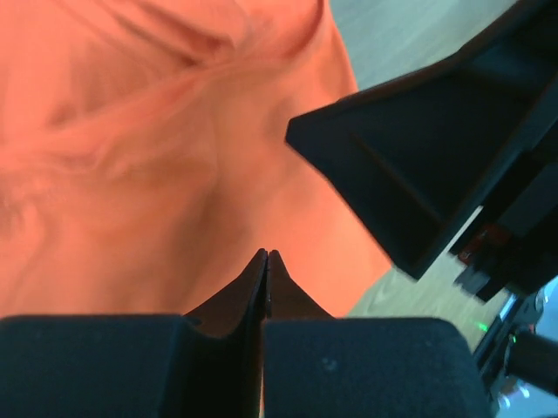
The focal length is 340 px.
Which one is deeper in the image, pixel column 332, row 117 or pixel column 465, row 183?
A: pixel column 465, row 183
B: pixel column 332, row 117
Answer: B
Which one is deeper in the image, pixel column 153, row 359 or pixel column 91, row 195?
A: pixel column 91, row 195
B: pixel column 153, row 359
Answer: A
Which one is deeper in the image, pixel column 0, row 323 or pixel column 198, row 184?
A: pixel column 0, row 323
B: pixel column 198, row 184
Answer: B
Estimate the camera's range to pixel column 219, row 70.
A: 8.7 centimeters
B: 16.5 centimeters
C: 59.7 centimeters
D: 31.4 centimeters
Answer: B
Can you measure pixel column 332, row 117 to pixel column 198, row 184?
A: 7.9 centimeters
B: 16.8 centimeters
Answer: A
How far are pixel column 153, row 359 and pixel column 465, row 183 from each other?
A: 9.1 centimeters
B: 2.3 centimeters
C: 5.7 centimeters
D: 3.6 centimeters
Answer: A
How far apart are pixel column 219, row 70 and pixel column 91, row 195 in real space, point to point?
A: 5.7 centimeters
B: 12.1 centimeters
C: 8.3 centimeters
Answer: C
